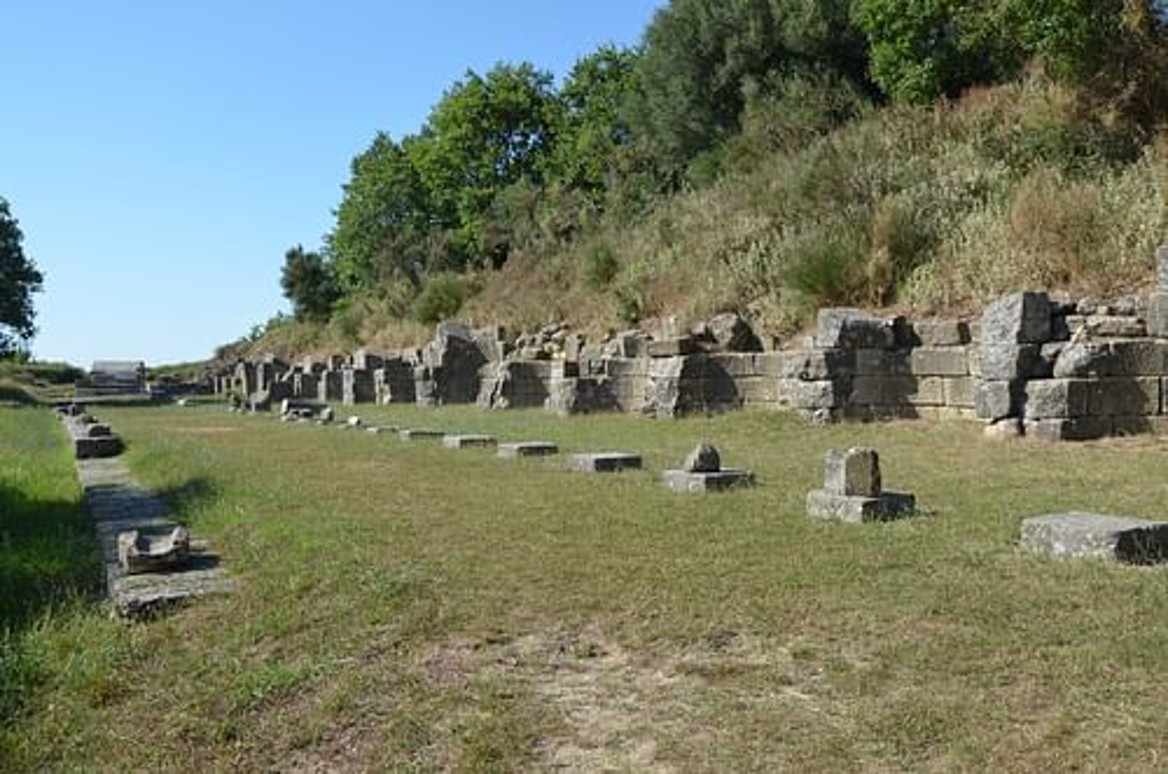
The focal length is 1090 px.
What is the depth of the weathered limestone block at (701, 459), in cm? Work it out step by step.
Opposite edges: (682, 467), (721, 466)
Actual span ≈ 32.8 cm
Span in pixels = √((721 − 682)² + (467 − 466)²) = 39 px
Depth = focal length × actual span ÷ span in pixels = 1090 × 32.8 ÷ 39 = 916.7 cm
